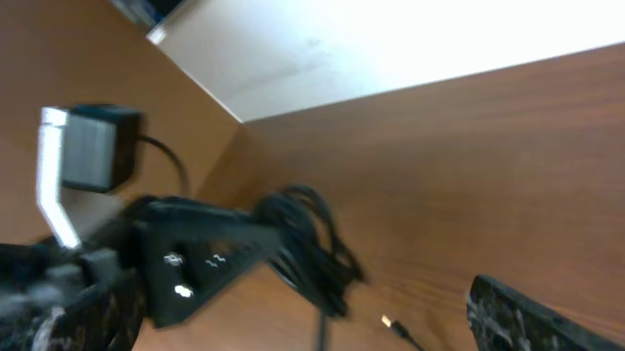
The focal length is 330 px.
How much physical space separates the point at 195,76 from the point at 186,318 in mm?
993

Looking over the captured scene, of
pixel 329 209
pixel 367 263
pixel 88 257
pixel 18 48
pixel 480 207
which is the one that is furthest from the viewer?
pixel 18 48

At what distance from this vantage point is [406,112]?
2.153 feet

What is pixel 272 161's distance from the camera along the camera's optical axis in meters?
0.877

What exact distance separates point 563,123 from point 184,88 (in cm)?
97.5

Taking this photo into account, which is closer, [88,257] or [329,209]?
[88,257]

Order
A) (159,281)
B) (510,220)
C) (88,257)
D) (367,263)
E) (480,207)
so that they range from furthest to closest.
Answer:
(367,263)
(480,207)
(510,220)
(159,281)
(88,257)

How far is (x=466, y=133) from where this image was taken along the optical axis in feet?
1.749

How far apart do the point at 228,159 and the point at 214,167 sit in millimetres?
67

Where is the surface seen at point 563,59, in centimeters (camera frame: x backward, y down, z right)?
(-50.0, -17.6, 38.1)

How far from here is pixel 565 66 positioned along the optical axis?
490 millimetres

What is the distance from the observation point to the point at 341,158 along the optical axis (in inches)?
27.57

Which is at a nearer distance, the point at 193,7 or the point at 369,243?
the point at 369,243

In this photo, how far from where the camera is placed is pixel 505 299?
0.080 metres

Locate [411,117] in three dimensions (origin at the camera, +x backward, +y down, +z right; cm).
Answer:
(-63.7, -11.1, 18.9)

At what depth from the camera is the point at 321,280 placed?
0.222 m

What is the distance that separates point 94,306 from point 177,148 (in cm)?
102.4

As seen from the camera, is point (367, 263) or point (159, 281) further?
point (367, 263)

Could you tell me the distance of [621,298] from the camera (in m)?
0.309

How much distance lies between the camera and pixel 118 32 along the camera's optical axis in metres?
0.908

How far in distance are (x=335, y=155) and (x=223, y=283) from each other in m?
0.543

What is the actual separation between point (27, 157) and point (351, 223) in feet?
2.547

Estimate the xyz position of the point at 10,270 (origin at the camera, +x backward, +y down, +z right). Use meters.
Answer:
(-0.175, 0.051, -0.162)
